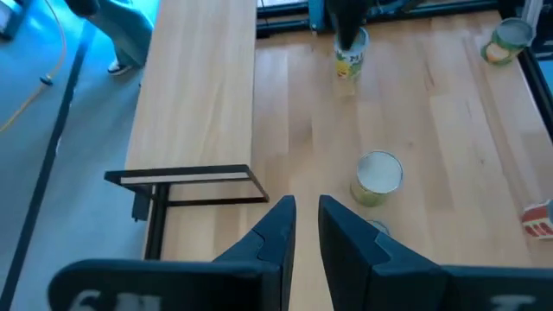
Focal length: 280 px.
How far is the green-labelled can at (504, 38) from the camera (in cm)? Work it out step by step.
Actual size ≈ 6.2 cm
Edges: (495, 29), (518, 52)
Apparent size = √((518 - 495)² + (52 - 29)²) = 33 px
Distance from the camera = focal length · actual size / apparent size = 280 · 6.2 / 33 = 52.6 cm
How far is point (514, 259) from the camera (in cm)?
43.5
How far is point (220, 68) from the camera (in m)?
0.470
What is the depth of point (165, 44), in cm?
50.8
